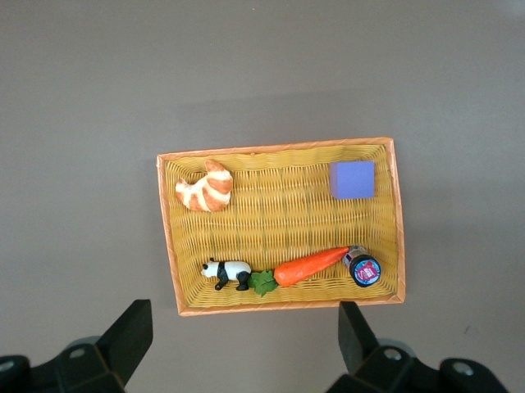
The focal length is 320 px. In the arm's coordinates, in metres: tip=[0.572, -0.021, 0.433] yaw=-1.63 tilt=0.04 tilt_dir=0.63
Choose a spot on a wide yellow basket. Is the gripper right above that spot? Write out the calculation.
Wide yellow basket: at (281, 217)
Where the gripper would land: (266, 220)
Gap right in the image ≈ 0.029 m
Gap up in the image ≈ 0.007 m
Image right, in the arm's axes = (cos(yaw), sin(yaw)) = (cos(-1.63), sin(-1.63)) = (-0.059, -0.998)
Image up, in the arm's axes = (-sin(yaw), cos(yaw)) = (0.998, -0.059)
Move = gap right × image right + gap up × image up = 0.029 × (-0.059, -0.998) + 0.007 × (0.998, -0.059) = (0.005, -0.029) m
New position = tip + move = (0.572, -0.021) + (0.005, -0.029) = (0.577, -0.050) m
Length of the move = √(0.005² + (-0.029)²) = 0.029 m
Lined up (within 0.02 m)? 0.029 ≥ 0.02, so no
